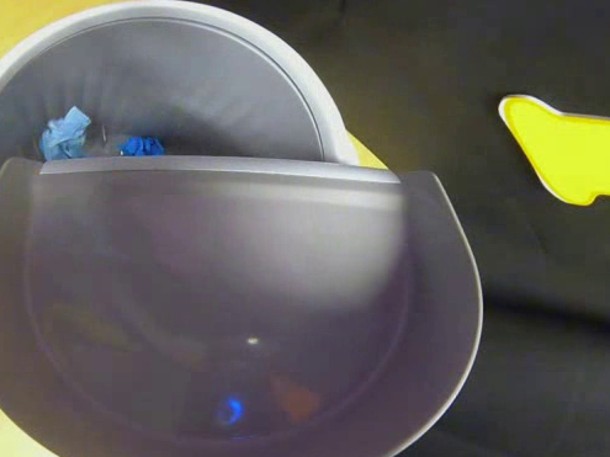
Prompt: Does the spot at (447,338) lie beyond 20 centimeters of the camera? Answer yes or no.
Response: no

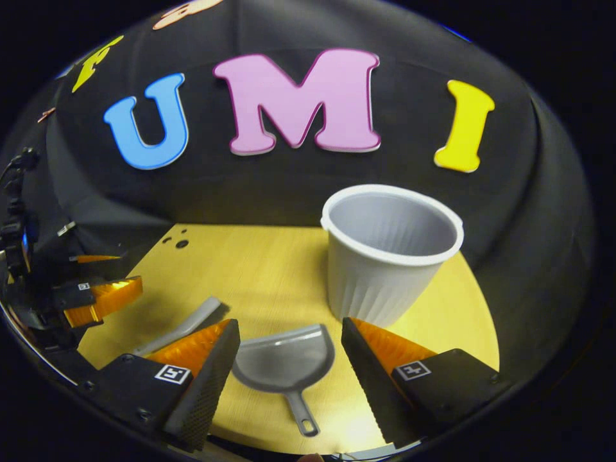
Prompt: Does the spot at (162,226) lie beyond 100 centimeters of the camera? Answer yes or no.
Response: no

